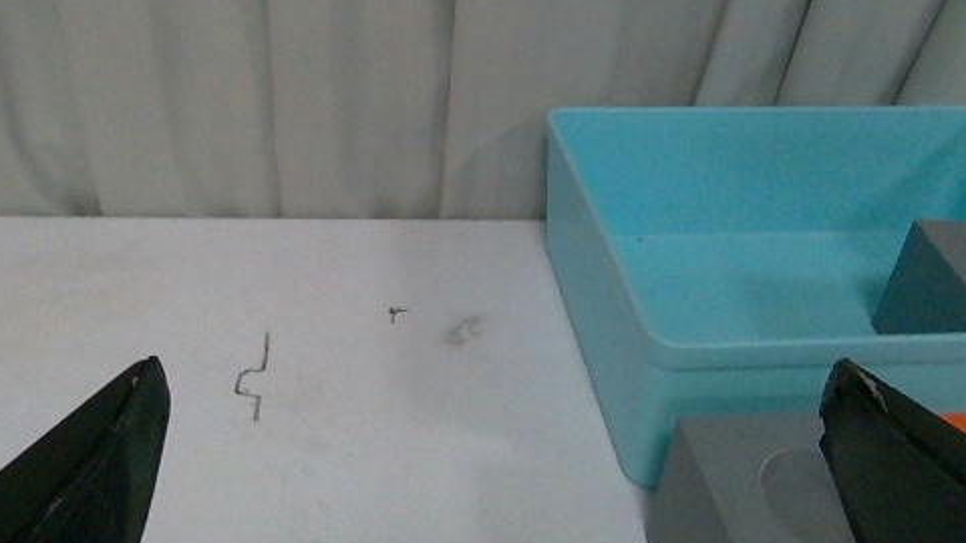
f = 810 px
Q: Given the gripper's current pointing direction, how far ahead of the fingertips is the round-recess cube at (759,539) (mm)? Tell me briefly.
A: Approx. 105 millimetres.
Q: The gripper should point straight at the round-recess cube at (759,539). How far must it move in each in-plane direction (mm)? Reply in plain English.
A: 115 millimetres to the right and 174 millimetres down to line up with the round-recess cube at (759,539).
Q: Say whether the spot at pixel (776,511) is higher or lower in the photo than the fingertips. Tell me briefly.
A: In the photo, the spot at pixel (776,511) appears lower than the fingertips.
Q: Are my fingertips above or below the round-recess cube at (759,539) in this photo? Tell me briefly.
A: In the photo, the fingertips are above the round-recess cube at (759,539).
